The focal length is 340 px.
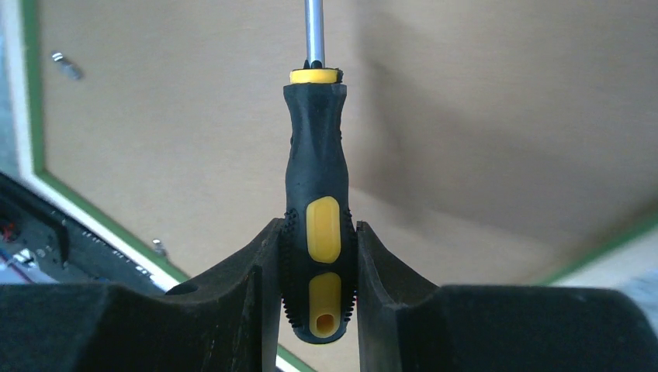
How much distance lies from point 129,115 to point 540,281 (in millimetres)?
249

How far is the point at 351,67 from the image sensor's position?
0.472 feet

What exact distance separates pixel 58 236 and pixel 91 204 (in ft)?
0.338

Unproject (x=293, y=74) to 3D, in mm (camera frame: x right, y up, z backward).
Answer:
(-13, 35, -108)

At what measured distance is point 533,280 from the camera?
16.3cm

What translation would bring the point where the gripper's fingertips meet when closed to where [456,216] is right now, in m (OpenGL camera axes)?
(0.064, 0.003, -0.012)

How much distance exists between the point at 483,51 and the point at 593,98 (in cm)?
4.2

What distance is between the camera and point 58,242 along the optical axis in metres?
0.337

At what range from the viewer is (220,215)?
0.221m

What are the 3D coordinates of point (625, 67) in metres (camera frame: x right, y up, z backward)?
(0.098, 0.040, -0.112)

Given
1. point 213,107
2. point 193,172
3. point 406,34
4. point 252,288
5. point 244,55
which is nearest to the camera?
point 252,288

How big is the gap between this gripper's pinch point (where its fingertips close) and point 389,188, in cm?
4.0

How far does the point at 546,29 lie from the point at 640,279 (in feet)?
0.417

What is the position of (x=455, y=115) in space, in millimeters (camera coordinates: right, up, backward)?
(50, 29, -138)

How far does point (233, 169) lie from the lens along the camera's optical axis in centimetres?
19.7

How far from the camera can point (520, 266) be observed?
0.533 ft

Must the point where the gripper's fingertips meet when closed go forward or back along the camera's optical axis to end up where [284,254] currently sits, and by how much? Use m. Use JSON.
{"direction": "back", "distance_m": 0.032}

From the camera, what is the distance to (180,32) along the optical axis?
0.165 meters

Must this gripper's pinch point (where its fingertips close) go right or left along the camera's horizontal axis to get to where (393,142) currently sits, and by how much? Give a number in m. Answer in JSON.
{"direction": "right", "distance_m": 0.032}

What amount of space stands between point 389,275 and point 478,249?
10.0 centimetres

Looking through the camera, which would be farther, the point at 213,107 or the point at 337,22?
the point at 213,107

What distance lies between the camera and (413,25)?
12.8 centimetres

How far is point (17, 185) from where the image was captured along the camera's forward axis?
0.328m

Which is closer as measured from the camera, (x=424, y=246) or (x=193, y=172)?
(x=424, y=246)

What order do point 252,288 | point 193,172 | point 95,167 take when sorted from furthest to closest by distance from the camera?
point 95,167, point 193,172, point 252,288

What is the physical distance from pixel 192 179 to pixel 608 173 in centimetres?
21.5

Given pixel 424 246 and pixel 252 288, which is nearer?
pixel 252 288
